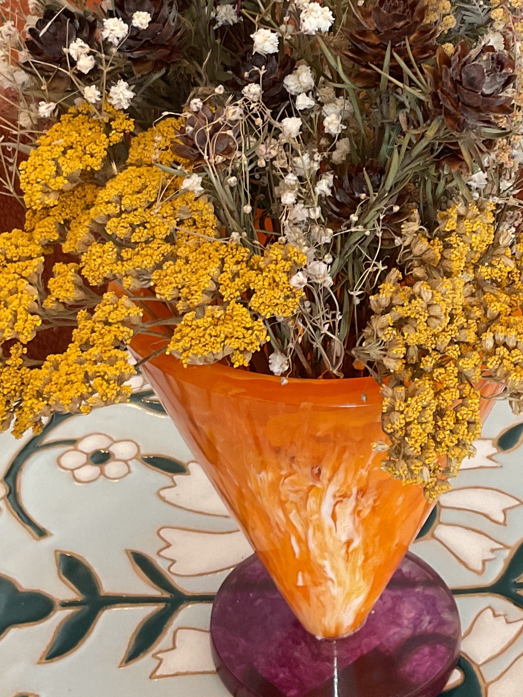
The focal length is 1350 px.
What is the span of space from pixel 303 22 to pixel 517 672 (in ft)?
1.17

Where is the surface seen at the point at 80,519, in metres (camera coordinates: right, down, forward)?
(-0.10, 0.09, 0.76)

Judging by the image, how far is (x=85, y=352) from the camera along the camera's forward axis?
0.49 meters

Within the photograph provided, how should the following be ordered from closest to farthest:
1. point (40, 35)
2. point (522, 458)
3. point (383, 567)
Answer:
point (40, 35) → point (383, 567) → point (522, 458)

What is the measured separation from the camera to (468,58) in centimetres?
45

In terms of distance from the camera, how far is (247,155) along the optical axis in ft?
1.62

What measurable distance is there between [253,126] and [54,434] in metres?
0.38

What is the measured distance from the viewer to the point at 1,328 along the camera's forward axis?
1.66 ft

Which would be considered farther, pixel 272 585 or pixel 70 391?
pixel 272 585

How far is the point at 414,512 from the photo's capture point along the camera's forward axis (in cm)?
63

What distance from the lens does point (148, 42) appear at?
0.47m

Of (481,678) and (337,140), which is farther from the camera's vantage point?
(481,678)

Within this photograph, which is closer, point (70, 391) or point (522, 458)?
point (70, 391)

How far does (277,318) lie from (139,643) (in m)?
0.23

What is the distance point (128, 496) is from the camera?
30.9 inches

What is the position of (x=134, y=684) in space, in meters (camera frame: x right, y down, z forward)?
(-0.06, 0.16, 0.67)

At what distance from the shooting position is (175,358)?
0.55 m

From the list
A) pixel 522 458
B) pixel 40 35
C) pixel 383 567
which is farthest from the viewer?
pixel 522 458

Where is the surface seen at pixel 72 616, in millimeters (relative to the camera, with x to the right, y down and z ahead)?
(-94, 132, 703)

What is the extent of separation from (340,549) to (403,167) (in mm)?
194

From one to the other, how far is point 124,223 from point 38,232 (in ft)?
0.14

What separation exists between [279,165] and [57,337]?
0.83 m

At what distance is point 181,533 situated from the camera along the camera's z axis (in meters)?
0.76
